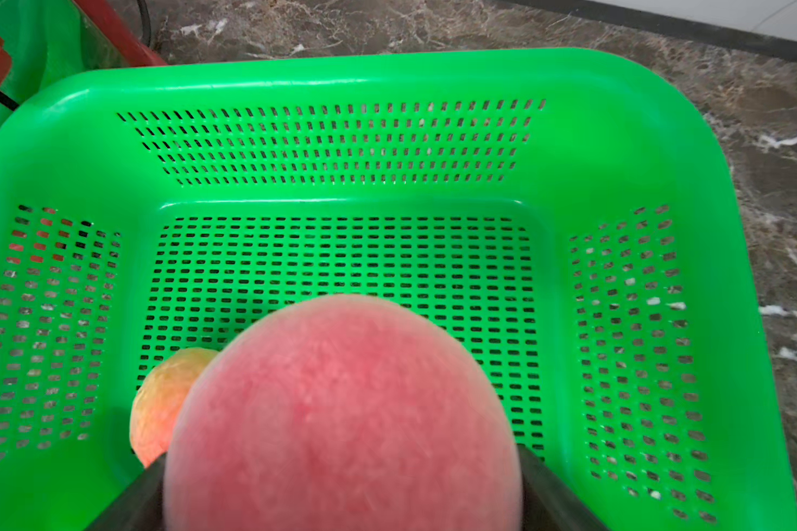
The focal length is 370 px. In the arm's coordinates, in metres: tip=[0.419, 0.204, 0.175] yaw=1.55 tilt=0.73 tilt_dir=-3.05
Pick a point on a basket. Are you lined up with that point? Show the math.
Basket: pixel (511, 191)
Where the gripper would land if lowered straight down: (347, 468)
Gap right in the picture ≈ 0.100 m
Gap up in the picture ≈ 0.135 m
Picture right, in the arm's axes = (cos(yaw), sin(yaw)) = (cos(1.55), sin(1.55)) = (0.021, 1.000)
Picture up, in the arm's axes = (-sin(yaw), cos(yaw)) = (-1.000, 0.021)
Move = gap right × picture right + gap up × picture up = 0.100 × (0.021, 1.000) + 0.135 × (-1.000, 0.021) = (-0.133, 0.103) m
Target = tip + move = (0.419, 0.204) + (-0.133, 0.103) = (0.286, 0.307) m
Length of the move = √((-0.133)² + 0.103²) = 0.168 m
Lined up (within 0.02 m)? 0.168 ≥ 0.02, so no
